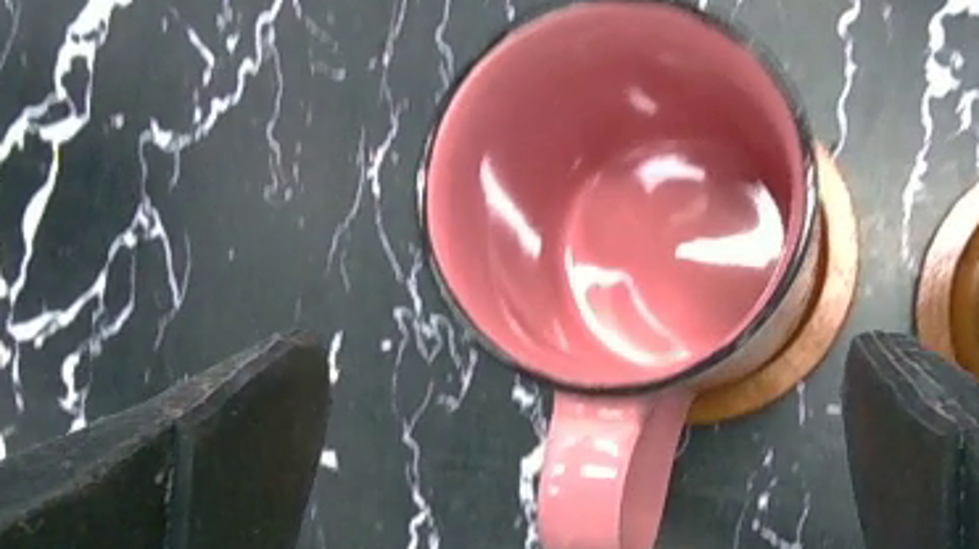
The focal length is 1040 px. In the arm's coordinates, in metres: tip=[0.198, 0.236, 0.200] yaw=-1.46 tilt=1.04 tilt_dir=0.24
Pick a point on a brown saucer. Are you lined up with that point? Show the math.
Brown saucer: at (829, 304)
Spot straight below the gripper: (660, 361)
Error right in the image ≈ 0.032 m
Error up in the image ≈ 0.020 m
Image right, in the arm's axes = (cos(yaw), sin(yaw)) = (cos(-1.46), sin(-1.46)) = (0.111, -0.994)
Image up, in the arm's axes = (-sin(yaw), cos(yaw)) = (0.994, 0.111)
Move = error right × image right + error up × image up = 0.032 × (0.111, -0.994) + 0.020 × (0.994, 0.111) = (0.023, -0.030) m
Goal = tip + move = (0.198, 0.236) + (0.023, -0.030) = (0.221, 0.206) m
Distance to move = √(0.023² + (-0.030)²) = 0.038 m
Lined up (within 0.02 m)? 0.038 ≥ 0.02, so no
